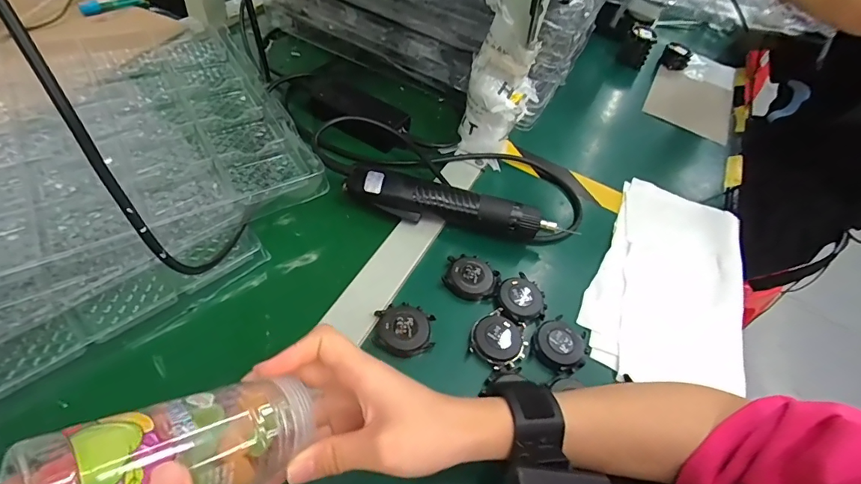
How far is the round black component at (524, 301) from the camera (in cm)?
41.7
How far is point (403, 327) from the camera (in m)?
0.373
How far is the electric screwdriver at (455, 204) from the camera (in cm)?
45.7
